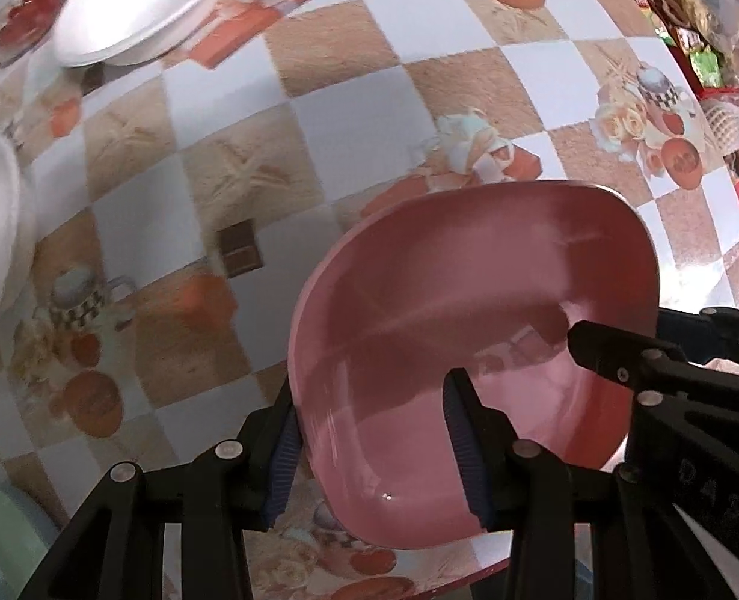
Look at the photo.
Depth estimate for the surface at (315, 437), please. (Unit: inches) 4.3 inches
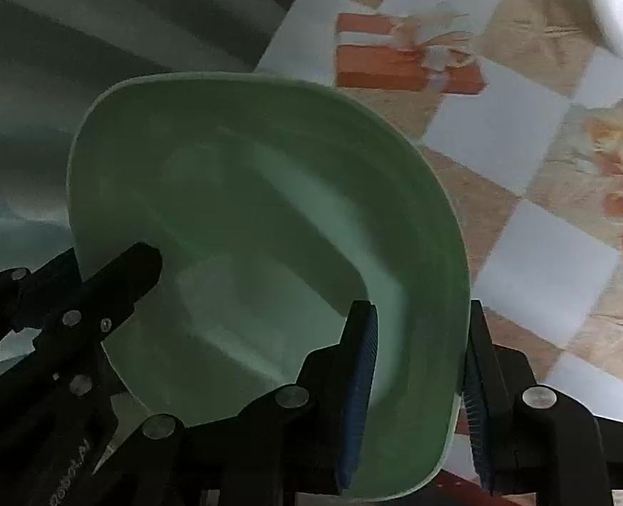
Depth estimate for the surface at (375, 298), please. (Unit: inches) 5.8 inches
